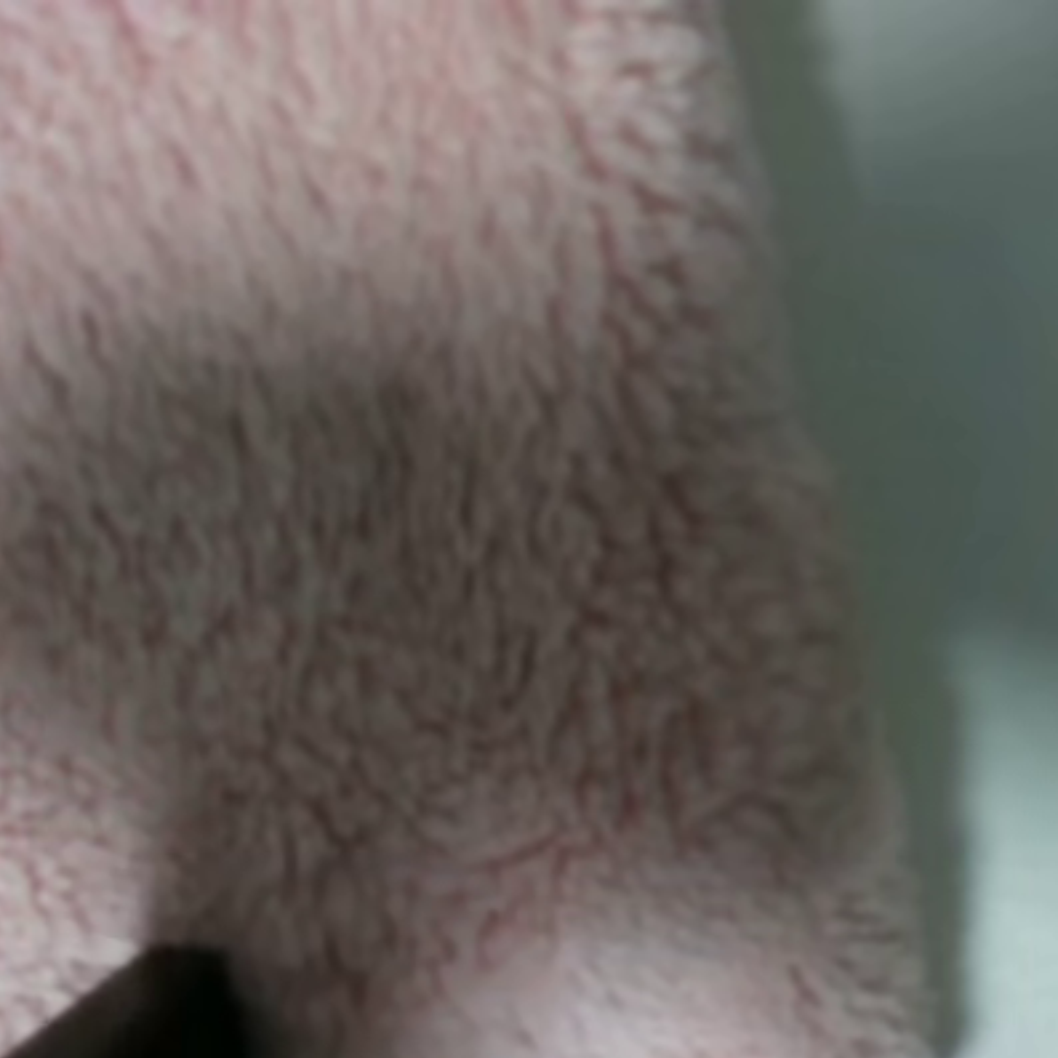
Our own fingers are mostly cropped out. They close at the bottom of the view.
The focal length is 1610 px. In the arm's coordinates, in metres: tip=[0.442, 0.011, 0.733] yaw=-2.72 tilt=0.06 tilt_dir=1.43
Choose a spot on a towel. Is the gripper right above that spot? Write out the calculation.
Towel: pixel (886, 878)
Going straight down, the gripper lands at: (787, 1043)
Gap right in the image ≈ 0.007 m
Gap up in the image ≈ 0.020 m
Image right, in the arm's axes = (cos(yaw), sin(yaw)) = (cos(-2.72), sin(-2.72)) = (-0.912, -0.409)
Image up, in the arm's axes = (-sin(yaw), cos(yaw)) = (0.409, -0.912)
Move = gap right * image right + gap up * image up = 0.007 * (-0.912, -0.409) + 0.020 * (0.409, -0.912) = (0.002, -0.021) m
Target = tip + move = (0.442, 0.011) + (0.002, -0.021) = (0.444, -0.010) m
Length of the move = sqrt(0.002^2 + (-0.021)^2) = 0.021 m
Lined up (within 0.02 m)? 0.021 >= 0.02, so no
